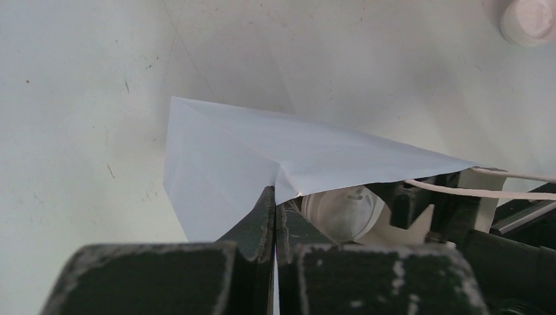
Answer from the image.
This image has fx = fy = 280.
The spot at pixel (345, 119) has a depth from the camera of 0.478 m.
The image puts the spot at pixel (428, 58) at a depth of 0.496 m.
Of the spot at pixel (72, 156) and the lid seen at (341, 210), the lower depth value goes to the lid seen at (341, 210).
The distance from the camera to the spot at pixel (20, 226) comes out to 0.431 m.
Going straight from the spot at pixel (345, 119) to the lid seen at (341, 210) covers 0.243 m.
The spot at pixel (91, 182) sits 0.443 m from the camera.
